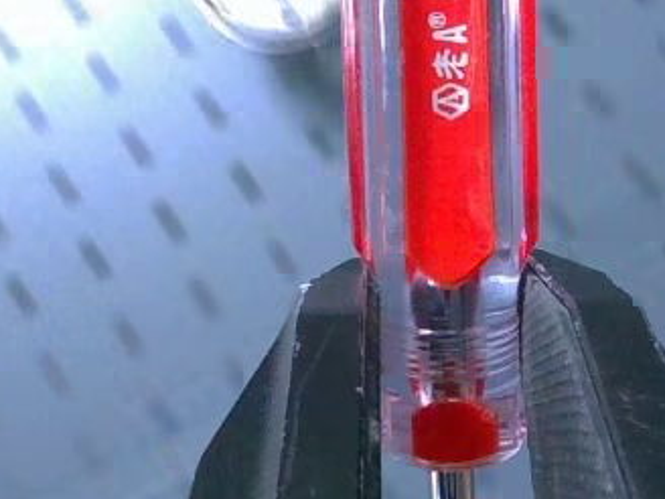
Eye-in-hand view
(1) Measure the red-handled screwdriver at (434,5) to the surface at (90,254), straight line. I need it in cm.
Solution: 20.5
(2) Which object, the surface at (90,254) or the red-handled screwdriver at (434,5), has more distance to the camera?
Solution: surface at (90,254)
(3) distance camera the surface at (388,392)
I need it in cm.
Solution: 10.2
